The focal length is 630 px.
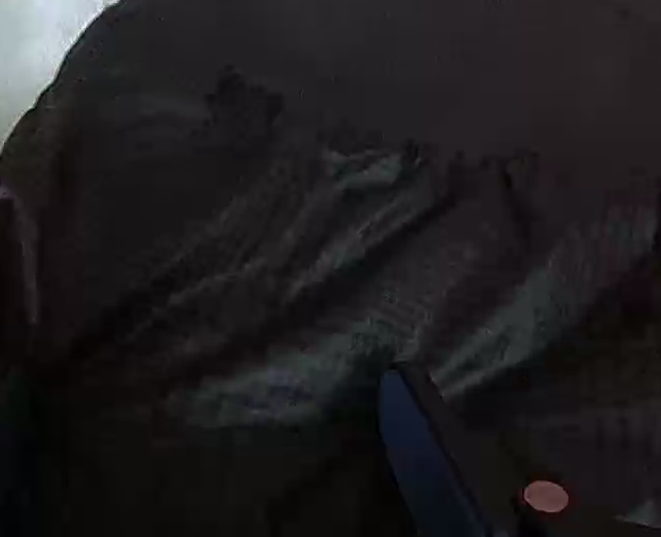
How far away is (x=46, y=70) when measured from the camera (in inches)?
8.37

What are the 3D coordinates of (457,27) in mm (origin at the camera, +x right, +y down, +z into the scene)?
(44, -77, 194)

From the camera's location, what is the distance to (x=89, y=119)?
0.448ft

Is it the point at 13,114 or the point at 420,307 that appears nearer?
the point at 420,307

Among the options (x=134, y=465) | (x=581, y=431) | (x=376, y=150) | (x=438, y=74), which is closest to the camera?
(x=134, y=465)

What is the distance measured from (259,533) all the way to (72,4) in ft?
0.732

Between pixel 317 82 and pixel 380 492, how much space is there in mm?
105

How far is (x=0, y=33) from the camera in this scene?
0.708 ft

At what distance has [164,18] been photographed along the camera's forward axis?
164 millimetres

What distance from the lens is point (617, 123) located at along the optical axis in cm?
18.3

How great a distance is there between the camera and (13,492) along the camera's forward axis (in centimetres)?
9.0

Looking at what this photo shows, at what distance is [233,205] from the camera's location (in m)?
0.130

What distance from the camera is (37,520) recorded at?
94mm

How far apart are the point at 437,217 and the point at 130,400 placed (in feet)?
0.254

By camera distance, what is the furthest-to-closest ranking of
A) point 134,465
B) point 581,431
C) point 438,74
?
point 438,74 > point 581,431 > point 134,465

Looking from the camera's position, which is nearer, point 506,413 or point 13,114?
point 506,413

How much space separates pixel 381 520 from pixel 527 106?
126mm

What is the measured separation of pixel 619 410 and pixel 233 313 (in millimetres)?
88

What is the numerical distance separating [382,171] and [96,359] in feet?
0.249

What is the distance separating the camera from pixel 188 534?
9.9 centimetres

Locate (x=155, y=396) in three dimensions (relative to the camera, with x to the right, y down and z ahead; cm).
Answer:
(-3.1, 2.4, 11.0)

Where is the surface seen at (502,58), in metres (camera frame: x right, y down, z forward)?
(0.057, -0.065, 0.190)
